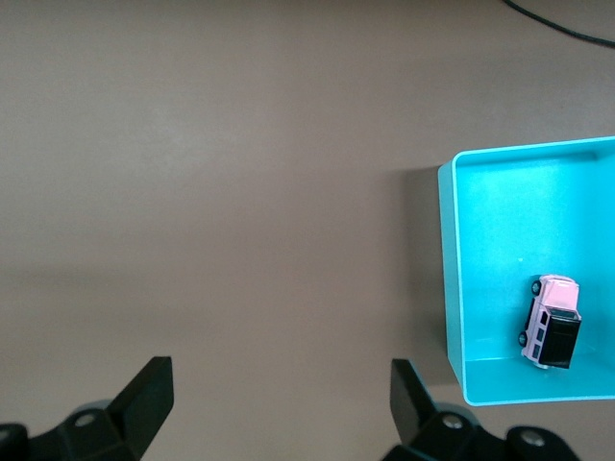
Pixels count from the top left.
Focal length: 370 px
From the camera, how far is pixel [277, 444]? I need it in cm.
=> 59.7 centimeters
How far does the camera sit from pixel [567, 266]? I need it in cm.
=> 53.7 centimeters
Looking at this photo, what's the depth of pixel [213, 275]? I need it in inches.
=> 22.5 inches
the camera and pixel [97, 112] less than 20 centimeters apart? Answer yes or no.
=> no
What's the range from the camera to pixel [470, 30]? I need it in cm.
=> 51.0 centimeters
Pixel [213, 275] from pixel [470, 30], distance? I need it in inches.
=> 20.1 inches
